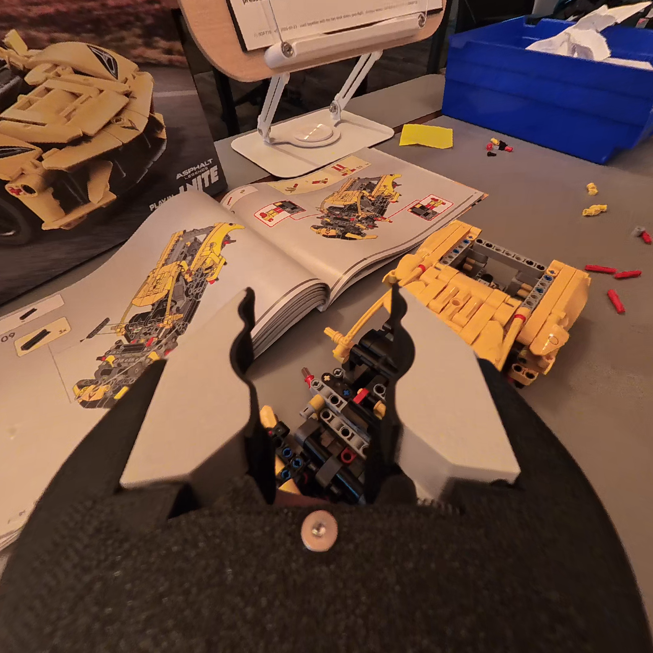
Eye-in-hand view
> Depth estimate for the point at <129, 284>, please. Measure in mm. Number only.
279
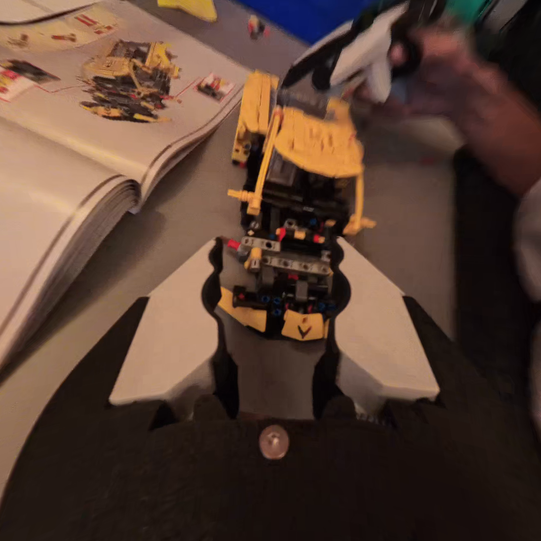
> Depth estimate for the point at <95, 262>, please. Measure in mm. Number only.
173
